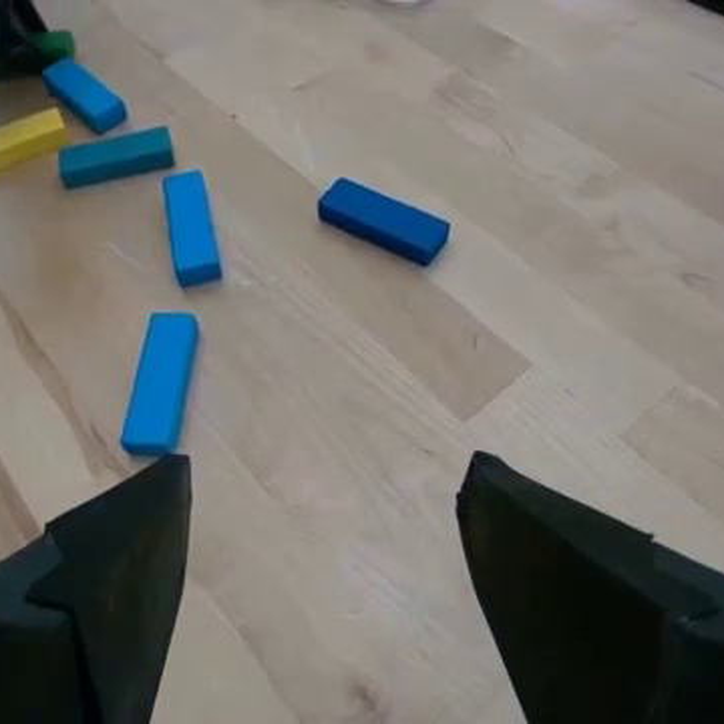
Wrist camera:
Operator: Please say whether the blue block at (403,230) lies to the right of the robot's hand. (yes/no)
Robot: yes
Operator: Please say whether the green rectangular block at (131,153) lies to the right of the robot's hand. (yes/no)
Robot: no
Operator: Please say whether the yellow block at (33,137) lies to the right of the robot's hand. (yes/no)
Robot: no
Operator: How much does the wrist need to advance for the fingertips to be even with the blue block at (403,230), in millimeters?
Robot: 263 millimeters
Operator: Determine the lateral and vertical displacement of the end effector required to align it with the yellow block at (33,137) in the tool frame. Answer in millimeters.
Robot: left by 170 millimeters / up by 48 millimeters
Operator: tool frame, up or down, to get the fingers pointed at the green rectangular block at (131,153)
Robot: up
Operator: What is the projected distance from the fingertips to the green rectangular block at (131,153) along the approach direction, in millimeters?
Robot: 337 millimeters
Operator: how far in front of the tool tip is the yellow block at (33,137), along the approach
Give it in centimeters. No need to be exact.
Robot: 36 centimeters
